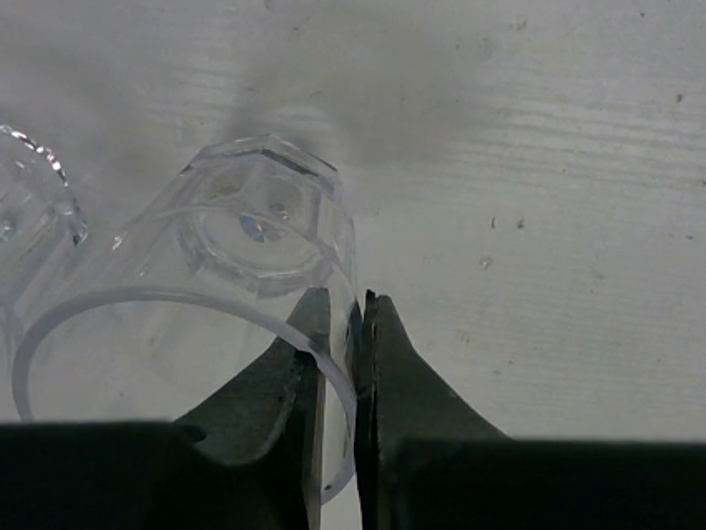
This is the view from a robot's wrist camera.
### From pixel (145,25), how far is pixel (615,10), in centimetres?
Approximately 12.2 centimetres

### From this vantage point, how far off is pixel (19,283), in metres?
Approximately 0.222 metres

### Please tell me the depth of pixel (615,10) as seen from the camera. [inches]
Approximately 6.1 inches

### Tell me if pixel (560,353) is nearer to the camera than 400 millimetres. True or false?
True

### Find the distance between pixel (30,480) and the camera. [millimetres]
Approximately 40 millimetres

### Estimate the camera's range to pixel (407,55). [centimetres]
Approximately 16.8 centimetres

